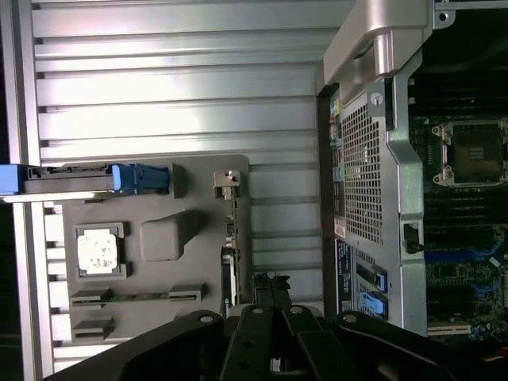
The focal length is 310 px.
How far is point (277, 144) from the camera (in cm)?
37.1
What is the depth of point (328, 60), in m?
0.298
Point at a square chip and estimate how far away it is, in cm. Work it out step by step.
Location: (477, 143)
Endpoints: (476, 125), (478, 182)
Span in the image = √((478 - 476)² + (182 - 125)²) = 57 px
Actual span ≈ 6.5 cm
Distance = focal length × actual span / span in the image = 310 × 6.5 / 57 = 35.4 cm
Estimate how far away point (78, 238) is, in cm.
34.8
